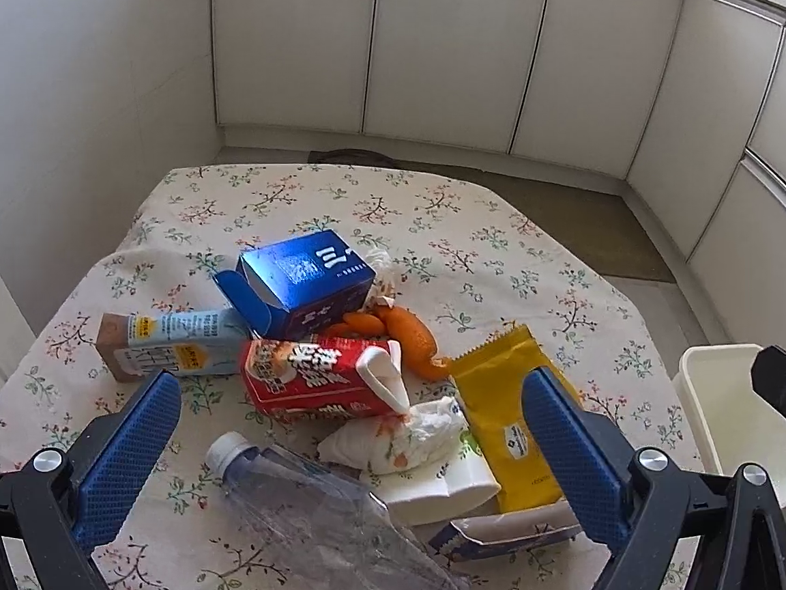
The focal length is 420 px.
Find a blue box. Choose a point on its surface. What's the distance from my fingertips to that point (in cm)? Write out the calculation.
Where the fingertips would meet: pixel (352, 366), depth ≈ 13.1 cm
Blue box: pixel (290, 289), depth ≈ 28.2 cm
Forward = object depth − fingertip depth = 28.2 − 13.1 = 15.1 cm
Right of the fingertips ≈ -4.1 cm
Down from the fingertips ≈ -1.3 cm
Straight-line distance = √(forward² + right² + down²) = √(15.1² + (-4.1)² + (-1.3)²) = 15.7 cm
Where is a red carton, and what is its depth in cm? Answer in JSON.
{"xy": [317, 375], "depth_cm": 22.3}
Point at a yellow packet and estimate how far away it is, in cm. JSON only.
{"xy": [488, 375], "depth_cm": 25.0}
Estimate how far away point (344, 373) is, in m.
0.210
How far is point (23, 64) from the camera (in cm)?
35.6
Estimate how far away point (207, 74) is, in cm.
94.7
